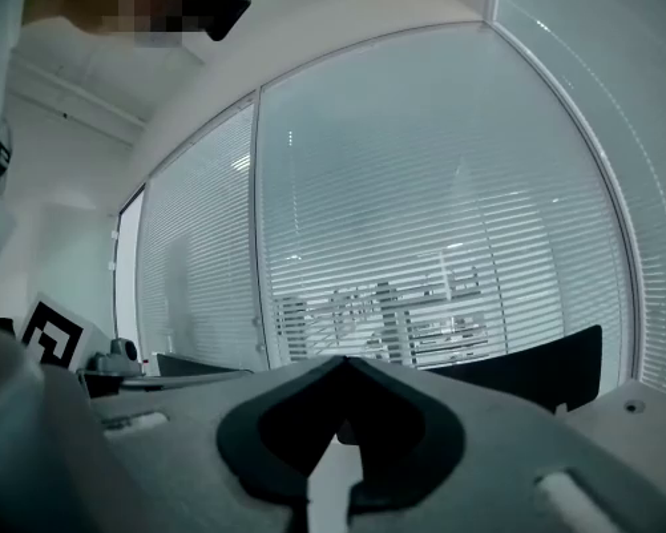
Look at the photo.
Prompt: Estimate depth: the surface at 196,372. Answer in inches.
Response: Roughly 30.2 in.

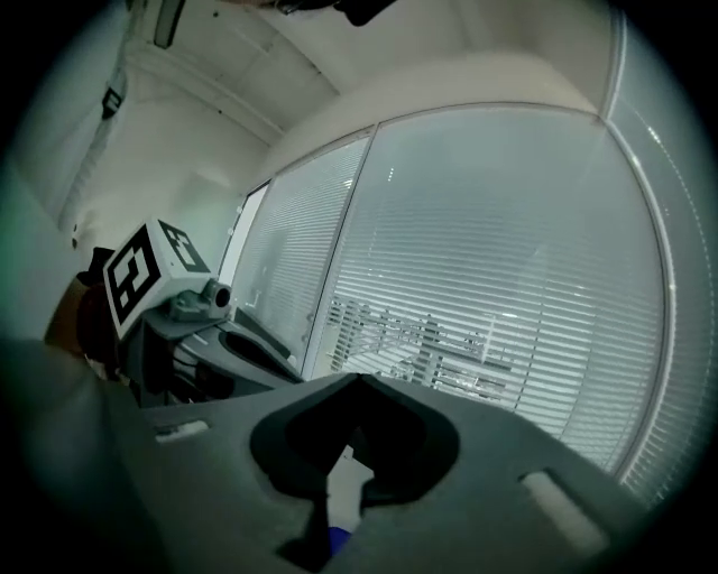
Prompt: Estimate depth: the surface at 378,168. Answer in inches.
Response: Roughly 26.7 in.

